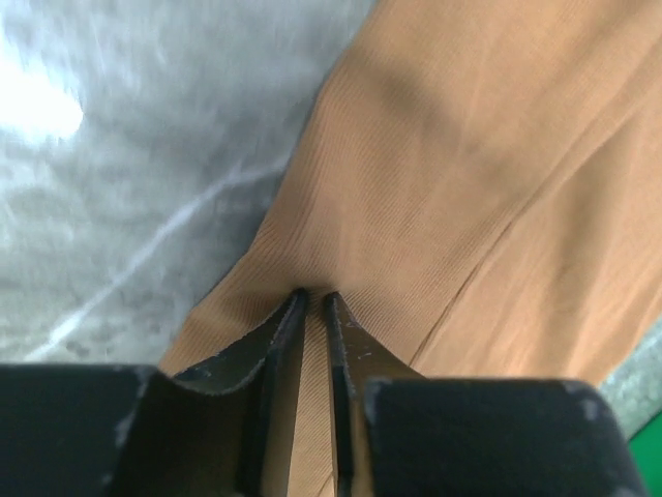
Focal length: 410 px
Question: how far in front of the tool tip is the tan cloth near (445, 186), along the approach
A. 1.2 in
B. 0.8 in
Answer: A.

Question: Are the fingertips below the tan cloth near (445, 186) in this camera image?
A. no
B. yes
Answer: B.

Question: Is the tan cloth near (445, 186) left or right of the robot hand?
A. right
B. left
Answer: A.

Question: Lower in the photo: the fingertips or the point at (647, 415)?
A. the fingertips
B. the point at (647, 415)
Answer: B.

